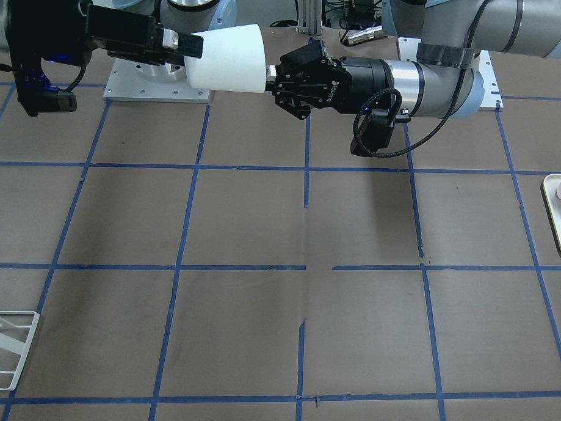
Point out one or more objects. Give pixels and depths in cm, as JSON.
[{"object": "silver cylinder connector", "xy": [371, 33], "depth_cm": 118.5}]
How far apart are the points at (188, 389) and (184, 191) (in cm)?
40.5
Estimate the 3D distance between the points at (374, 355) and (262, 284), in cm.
25.2
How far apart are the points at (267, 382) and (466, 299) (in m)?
0.407
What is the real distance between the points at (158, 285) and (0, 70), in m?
0.496
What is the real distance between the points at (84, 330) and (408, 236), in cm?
64.3
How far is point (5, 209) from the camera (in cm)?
88.0
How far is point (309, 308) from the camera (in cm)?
80.8
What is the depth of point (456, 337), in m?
0.798
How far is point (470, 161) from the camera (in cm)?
99.9
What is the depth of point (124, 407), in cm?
71.3
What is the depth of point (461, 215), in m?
0.930
